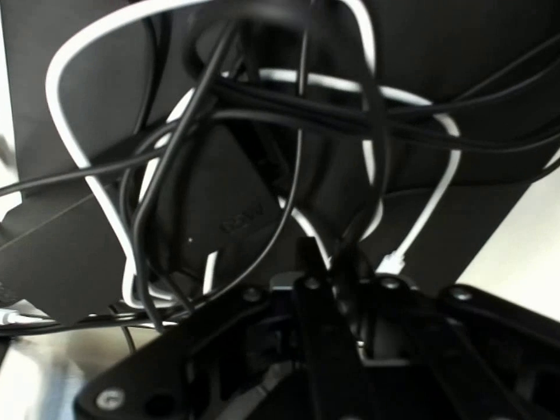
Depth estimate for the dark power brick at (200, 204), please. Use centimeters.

The dark power brick at (200, 204) sits about 16.3 centimeters away.

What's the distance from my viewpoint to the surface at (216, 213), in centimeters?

About 16.8 centimeters from the camera.

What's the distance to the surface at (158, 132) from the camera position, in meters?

Close to 0.139 meters.

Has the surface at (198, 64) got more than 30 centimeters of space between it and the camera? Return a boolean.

False

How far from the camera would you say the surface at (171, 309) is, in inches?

Looks like 7.7 inches.

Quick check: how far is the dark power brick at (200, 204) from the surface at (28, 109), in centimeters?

Somewhere around 8.1 centimeters.

